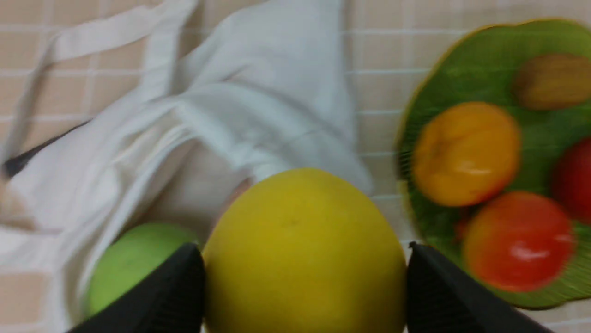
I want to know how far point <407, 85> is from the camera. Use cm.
about 39.4 cm
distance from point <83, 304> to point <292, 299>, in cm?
about 22.5 cm
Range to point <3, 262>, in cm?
about 30.8 cm
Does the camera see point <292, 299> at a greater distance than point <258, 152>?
no
